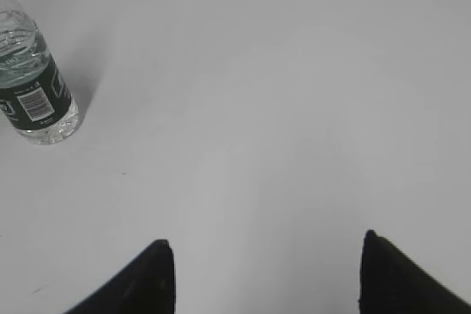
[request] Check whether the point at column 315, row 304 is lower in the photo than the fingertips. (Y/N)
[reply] Y.
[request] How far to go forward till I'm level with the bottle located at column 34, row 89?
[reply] The forward offset of the bottle located at column 34, row 89 from the gripper's fingertips along the gripper's pointing direction is 0.262 meters.
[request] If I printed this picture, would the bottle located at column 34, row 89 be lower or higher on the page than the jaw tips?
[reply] In the picture, the bottle located at column 34, row 89 appears higher than the jaw tips.
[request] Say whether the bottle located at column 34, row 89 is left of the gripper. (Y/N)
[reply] Y
